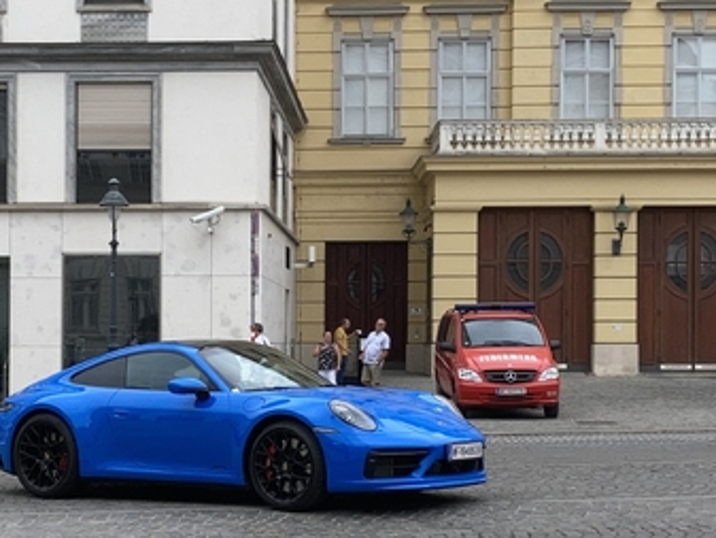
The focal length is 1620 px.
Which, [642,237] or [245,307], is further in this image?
[642,237]

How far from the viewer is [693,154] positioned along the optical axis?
3782 cm

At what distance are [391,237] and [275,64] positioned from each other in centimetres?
1162

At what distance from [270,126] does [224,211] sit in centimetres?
391

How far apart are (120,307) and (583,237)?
43.7 feet

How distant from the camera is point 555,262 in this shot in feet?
127

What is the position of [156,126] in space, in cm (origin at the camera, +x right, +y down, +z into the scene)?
(-370, -261, 2958)

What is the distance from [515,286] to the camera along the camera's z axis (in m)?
38.5

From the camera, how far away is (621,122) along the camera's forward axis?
3802cm

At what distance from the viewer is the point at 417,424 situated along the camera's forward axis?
13.4 meters

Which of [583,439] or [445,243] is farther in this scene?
[445,243]

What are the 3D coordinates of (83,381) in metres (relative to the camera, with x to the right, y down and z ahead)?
(-2.51, 1.03, 14.69)

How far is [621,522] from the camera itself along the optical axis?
12882 millimetres

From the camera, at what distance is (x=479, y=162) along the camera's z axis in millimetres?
37691

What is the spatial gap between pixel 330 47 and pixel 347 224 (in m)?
4.55

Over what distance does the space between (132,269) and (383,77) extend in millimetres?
14101

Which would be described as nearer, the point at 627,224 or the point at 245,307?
the point at 245,307

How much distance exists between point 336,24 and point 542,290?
8926mm

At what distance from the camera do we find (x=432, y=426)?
44.2 feet

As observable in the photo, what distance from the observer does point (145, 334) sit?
29.5 metres

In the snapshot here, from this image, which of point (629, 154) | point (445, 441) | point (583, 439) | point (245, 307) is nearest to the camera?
point (445, 441)

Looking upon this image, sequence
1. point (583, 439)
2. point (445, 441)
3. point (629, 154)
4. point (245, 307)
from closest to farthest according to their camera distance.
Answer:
point (445, 441) < point (583, 439) < point (245, 307) < point (629, 154)

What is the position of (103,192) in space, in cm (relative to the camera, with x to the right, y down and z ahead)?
(-469, -141, 2962)
